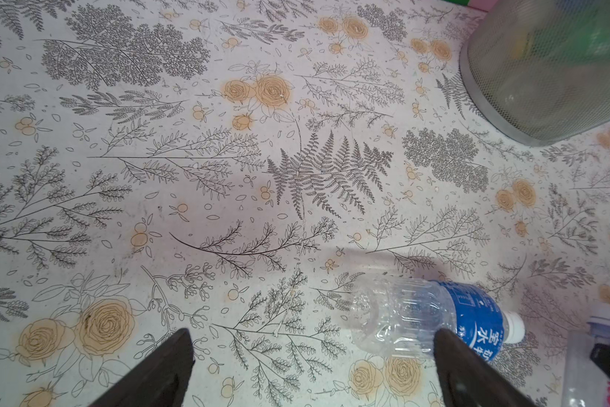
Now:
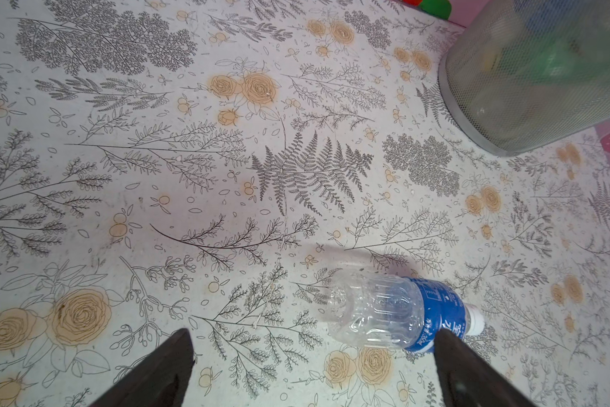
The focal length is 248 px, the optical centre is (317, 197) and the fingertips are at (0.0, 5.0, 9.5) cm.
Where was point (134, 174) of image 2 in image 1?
[153, 183]
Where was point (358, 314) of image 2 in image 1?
[384, 322]
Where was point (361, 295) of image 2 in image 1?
[386, 301]
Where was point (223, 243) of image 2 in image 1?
[242, 250]
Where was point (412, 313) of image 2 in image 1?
[443, 320]
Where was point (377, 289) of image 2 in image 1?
[403, 294]
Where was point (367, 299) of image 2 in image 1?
[393, 305]
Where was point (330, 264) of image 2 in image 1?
[351, 269]
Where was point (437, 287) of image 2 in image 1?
[469, 291]
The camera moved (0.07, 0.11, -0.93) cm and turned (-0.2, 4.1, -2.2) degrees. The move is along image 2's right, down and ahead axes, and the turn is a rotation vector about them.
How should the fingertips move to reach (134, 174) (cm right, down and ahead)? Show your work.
Match in image 1: (153, 183)
Lens distortion: small
Without the rotation = (153, 183) rotated by (0.2, -4.1, 2.2) degrees = (127, 174)
Shift in x = 127 - 134 = -7 px, too small to triangulate
Depth: about 23.2 cm
Right of the camera = (x - centre x) * depth / focal length = (134 - 317) * 23.2 / 248 = -17.1 cm
Down from the camera = (y - centre y) * depth / focal length = (174 - 197) * 23.2 / 248 = -2.2 cm
Offset = (right, down, depth) - fingertips = (-17.1, -2.2, 23.2) - (0.0, 5.0, 9.5) = (-17.1, -7.2, 13.7) cm
Between the fingers? no
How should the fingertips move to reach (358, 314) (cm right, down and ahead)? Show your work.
Match in image 1: (384, 322)
Lens distortion: small
Without the rotation = (384, 322) rotated by (0.2, -4.1, 2.2) degrees = (360, 321)
Shift in y = 321 - 314 = 7 px, too small to triangulate
Depth: about 20.6 cm
Right of the camera: about 3.5 cm
Down from the camera: about 9.1 cm
Offset = (right, down, depth) - fingertips = (3.5, 9.1, 20.6) - (0.0, 5.0, 9.5) = (3.5, 4.1, 11.1) cm
Between the fingers? no
